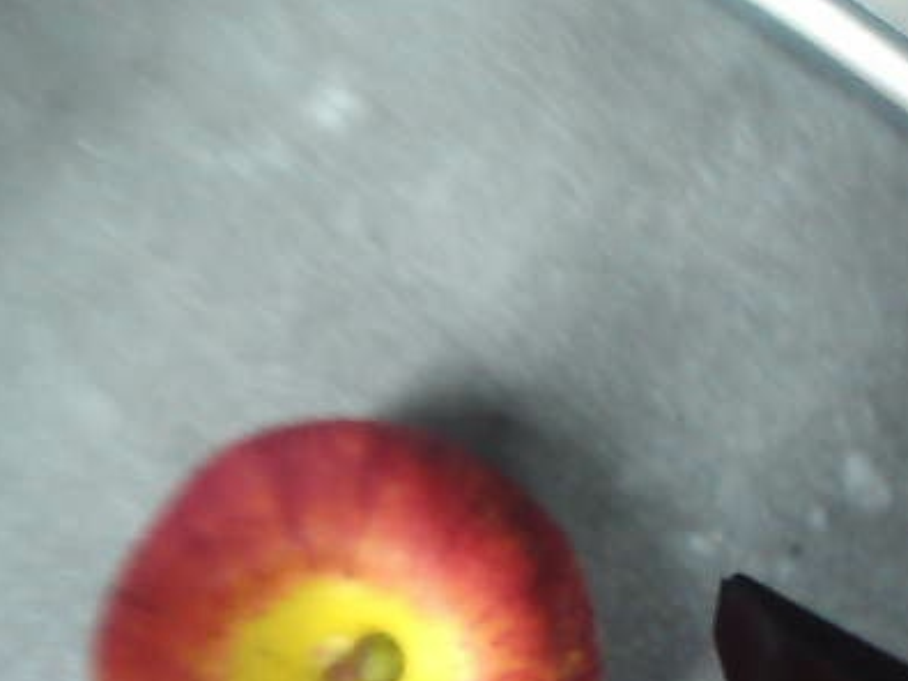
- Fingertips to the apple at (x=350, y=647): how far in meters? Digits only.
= 0.008
